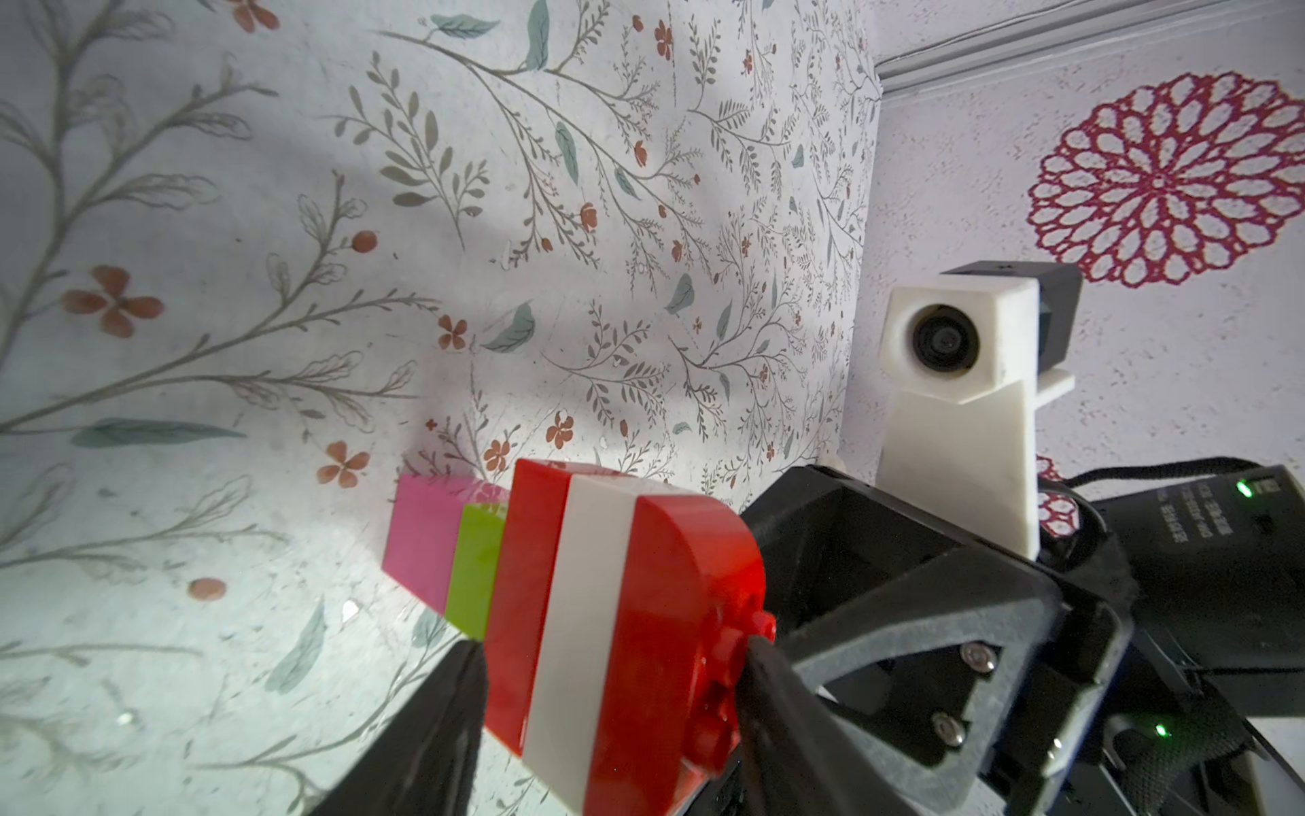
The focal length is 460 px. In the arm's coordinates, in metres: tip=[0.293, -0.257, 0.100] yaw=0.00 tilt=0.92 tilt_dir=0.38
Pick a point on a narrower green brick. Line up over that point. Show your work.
Narrower green brick: pixel (477, 564)
Going straight down, the gripper lands at: (406, 533)
Error right in the picture ≈ -0.004 m
Error up in the picture ≈ 0.008 m, ignoring height (the point only appears below the landing spot because of the viewpoint)
Picture right, in the arm's axes = (cos(yaw), sin(yaw)) = (cos(0.00), sin(0.00)) = (1.000, 0.000)
Picture up, in the arm's axes = (-sin(yaw), cos(yaw)) = (0.000, 1.000)
Move = error right * picture right + error up * picture up = -0.004 * (1.000, 0.000) + 0.008 * (0.000, 1.000) = (-0.004, 0.008) m
Target = tip + move = (0.293, -0.257) + (-0.004, 0.008) = (0.289, -0.249) m
Length of the move = sqrt((-0.004)^2 + 0.008^2) = 0.009 m
Lined up to begin with (within 0.02 m)? 0.009 < 0.02, so yes
